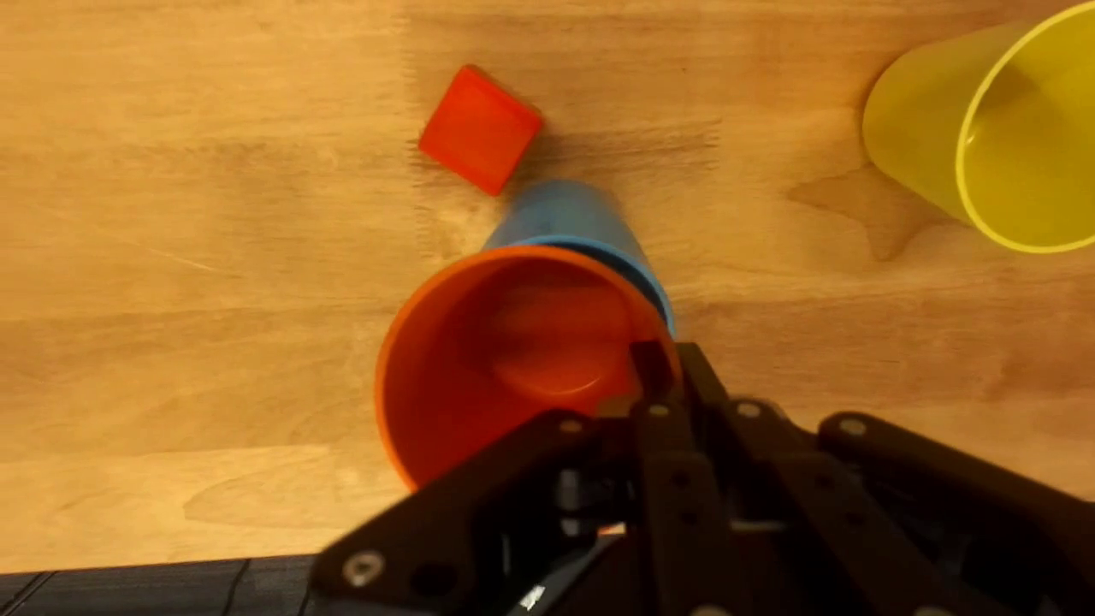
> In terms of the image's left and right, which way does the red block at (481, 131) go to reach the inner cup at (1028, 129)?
right
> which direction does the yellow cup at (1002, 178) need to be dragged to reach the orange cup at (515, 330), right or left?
left
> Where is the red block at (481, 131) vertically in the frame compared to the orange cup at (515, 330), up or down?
up
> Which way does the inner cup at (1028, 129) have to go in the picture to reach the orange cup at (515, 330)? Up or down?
down
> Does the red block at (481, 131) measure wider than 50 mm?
no
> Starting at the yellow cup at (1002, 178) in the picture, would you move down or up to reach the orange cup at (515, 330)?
down
